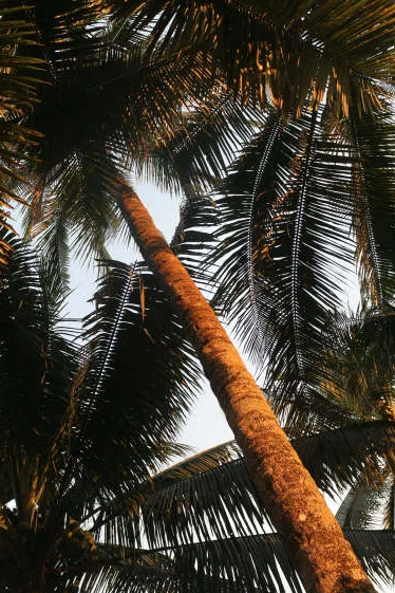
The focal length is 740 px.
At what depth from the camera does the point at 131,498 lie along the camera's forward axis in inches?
281

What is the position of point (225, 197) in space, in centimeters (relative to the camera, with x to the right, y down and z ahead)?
(29, -102, 763)

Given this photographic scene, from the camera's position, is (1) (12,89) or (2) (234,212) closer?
(1) (12,89)

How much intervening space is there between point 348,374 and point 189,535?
230 centimetres

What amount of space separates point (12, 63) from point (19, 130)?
0.33 metres

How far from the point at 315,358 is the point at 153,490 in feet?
6.79

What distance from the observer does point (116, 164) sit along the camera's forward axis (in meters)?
7.23

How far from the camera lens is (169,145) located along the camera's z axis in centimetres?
874

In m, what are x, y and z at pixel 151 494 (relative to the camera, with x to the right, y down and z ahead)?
(-0.45, 1.94, 7.21)

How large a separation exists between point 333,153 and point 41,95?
9.10 feet

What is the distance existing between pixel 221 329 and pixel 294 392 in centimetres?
233

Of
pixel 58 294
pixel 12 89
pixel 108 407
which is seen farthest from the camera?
pixel 58 294

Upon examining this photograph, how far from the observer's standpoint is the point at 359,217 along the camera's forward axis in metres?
7.15

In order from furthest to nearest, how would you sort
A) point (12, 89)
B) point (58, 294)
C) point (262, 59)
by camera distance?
point (58, 294)
point (262, 59)
point (12, 89)

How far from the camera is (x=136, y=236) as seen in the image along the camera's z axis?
297 inches

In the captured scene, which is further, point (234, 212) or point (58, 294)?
point (58, 294)

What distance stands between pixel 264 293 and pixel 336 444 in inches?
69.6

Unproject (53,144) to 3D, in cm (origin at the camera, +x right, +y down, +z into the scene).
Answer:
(-126, -132, 646)

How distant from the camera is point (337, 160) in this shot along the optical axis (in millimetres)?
6975

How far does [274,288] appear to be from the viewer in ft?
24.3

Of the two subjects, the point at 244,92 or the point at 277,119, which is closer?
the point at 244,92

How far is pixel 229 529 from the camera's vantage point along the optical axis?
263 inches

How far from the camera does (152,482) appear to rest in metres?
7.41
